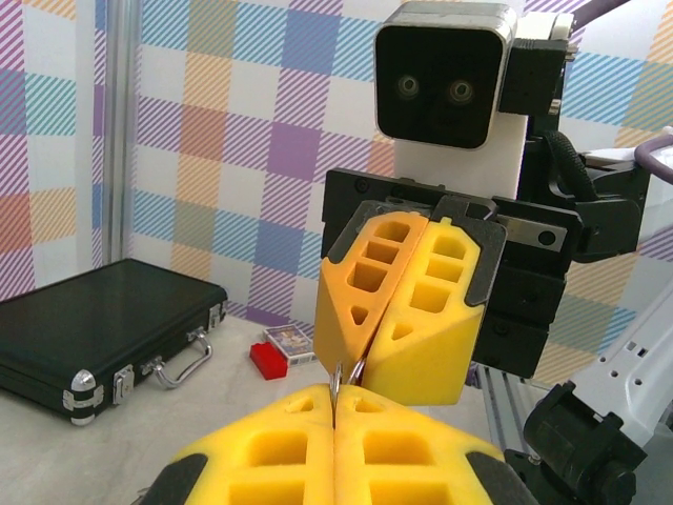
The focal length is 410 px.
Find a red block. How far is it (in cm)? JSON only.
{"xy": [265, 357], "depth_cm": 59.5}
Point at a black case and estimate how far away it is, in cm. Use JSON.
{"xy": [85, 337], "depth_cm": 47.8}
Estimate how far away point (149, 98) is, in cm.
75.6
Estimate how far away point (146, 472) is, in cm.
39.9
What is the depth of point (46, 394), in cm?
42.7
